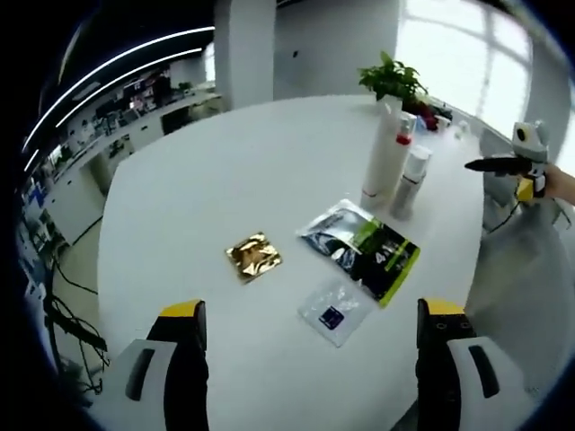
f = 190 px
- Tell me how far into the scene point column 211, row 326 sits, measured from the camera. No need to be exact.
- Looks like 18cm.
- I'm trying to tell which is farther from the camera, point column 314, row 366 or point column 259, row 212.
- It's point column 259, row 212.
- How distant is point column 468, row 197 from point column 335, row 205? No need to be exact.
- Straight line: 39cm.
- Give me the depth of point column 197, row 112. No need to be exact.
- It's roughly 244cm from the lens.
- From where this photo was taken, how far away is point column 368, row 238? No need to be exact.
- About 27cm.
